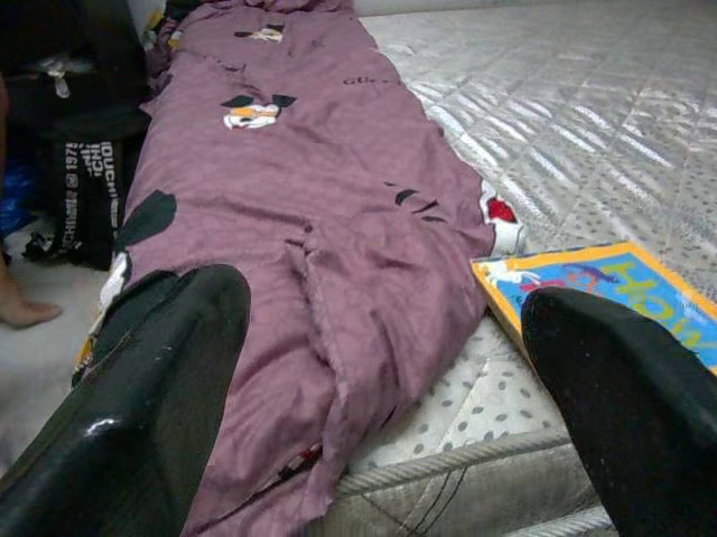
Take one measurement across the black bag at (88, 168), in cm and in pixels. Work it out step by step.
Physical size ~ 34.4 cm
Endpoints: (76, 263), (96, 112)
Apparent size = sqrt((96 - 76)**2 + (263 - 112)**2) = 152 px
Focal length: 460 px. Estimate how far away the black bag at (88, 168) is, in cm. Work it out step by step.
Depth = focal length * physical size / apparent size = 460 * 34.4 / 152 = 104.1 cm
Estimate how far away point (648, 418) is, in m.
0.063
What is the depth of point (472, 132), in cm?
67.4
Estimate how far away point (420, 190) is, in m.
0.504
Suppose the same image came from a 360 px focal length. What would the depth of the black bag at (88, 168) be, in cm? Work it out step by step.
Depth = focal length * physical size / apparent size = 360 * 34.4 / 152 = 81.5 cm
